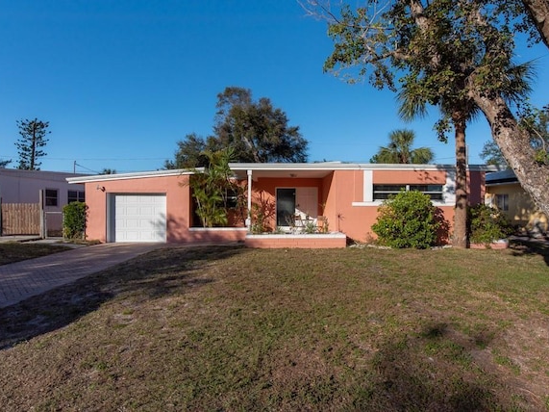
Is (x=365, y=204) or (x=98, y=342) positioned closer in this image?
(x=98, y=342)

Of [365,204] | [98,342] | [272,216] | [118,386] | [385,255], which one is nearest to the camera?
[118,386]

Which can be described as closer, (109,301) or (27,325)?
(27,325)

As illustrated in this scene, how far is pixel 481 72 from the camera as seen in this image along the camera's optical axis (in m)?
4.67

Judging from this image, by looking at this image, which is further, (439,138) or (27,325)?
(439,138)

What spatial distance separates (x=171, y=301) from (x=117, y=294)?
1.23 metres

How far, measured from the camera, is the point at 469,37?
525cm

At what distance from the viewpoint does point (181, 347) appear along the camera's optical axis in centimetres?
395

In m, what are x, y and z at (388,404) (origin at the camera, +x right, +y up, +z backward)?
(0.93, -1.61, -2.91)

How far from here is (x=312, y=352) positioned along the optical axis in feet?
12.4

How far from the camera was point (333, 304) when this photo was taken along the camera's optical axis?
5.35m

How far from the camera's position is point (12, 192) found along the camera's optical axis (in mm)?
17769

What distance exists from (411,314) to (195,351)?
2.93 meters

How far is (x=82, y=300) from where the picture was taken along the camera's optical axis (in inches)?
232

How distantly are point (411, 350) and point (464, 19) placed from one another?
4.79 meters

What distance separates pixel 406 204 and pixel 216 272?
21.8ft

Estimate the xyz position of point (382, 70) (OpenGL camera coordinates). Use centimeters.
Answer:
(217, 271, -722)

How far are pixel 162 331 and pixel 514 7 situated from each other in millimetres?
7090

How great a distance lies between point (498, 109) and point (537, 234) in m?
15.4

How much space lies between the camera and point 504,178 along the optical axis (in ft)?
59.1

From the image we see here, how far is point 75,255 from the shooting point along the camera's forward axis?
1101cm

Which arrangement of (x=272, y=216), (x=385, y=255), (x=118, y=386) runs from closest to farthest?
(x=118, y=386) → (x=385, y=255) → (x=272, y=216)

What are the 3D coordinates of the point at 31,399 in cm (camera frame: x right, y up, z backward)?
(-199, -158, -302)
